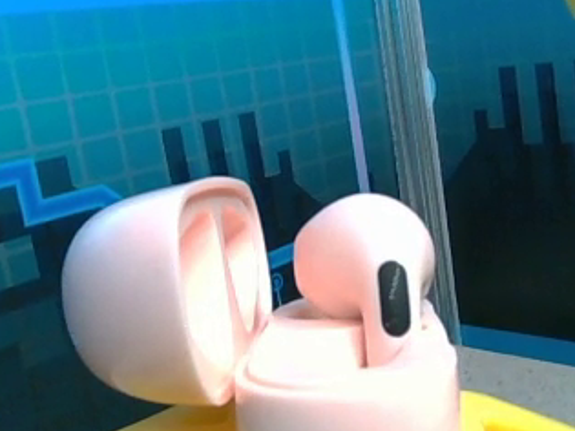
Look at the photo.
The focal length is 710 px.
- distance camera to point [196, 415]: 3.0 in
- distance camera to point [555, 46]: 27.1 in
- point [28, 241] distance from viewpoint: 21.7 in
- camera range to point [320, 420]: 2.2 in
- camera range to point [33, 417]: 22.0 in
